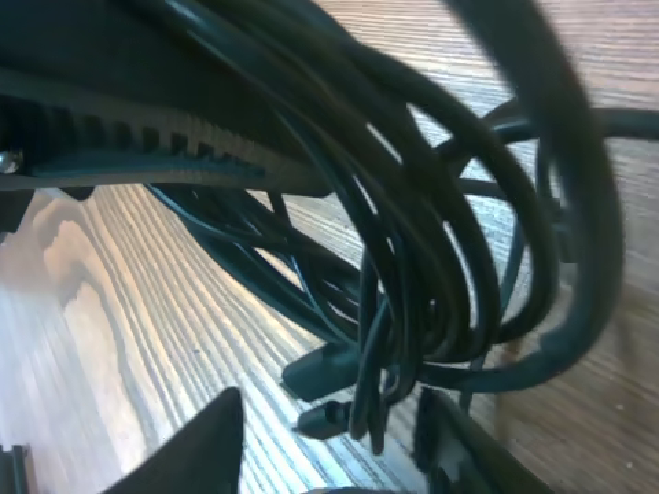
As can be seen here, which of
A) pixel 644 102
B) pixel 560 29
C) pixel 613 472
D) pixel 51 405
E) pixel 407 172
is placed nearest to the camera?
pixel 407 172

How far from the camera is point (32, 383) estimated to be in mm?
368

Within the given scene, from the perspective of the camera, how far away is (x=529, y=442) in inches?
5.34

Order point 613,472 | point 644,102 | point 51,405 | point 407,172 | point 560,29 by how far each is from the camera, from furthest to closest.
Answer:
point 51,405, point 560,29, point 644,102, point 613,472, point 407,172

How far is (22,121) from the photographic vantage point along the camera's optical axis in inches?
3.13

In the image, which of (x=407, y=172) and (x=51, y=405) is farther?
(x=51, y=405)

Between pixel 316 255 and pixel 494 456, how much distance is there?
2.27 inches

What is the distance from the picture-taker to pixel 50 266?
44.3cm

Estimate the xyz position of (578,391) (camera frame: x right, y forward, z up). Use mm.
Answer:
(75, 133, -44)

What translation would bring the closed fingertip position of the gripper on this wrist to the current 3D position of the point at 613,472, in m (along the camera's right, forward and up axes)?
(0.077, 0.026, -0.028)

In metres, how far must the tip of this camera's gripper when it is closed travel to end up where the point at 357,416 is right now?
0.007

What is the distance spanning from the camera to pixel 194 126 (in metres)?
0.068

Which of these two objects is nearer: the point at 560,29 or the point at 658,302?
the point at 658,302

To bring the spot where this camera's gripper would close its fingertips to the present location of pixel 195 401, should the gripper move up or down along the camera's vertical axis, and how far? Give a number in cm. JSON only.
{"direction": "down", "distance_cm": 4.7}

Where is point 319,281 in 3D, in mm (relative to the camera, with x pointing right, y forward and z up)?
(-2, 107, -8)

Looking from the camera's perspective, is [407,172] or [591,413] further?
[591,413]

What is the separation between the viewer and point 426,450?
3.54 inches

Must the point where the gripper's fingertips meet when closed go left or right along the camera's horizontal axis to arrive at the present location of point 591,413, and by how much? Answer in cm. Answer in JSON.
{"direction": "right", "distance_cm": 7.6}

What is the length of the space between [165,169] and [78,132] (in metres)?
0.017

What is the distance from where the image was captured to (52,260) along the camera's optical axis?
1.466 ft

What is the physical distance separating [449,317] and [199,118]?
55 millimetres

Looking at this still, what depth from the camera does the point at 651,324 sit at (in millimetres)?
128

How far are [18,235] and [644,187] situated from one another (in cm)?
63.9

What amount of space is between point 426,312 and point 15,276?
558 mm

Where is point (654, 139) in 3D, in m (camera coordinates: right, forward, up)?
(0.109, 0.146, 0.036)

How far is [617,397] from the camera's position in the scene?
0.126 meters

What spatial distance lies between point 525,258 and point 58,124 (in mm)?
144
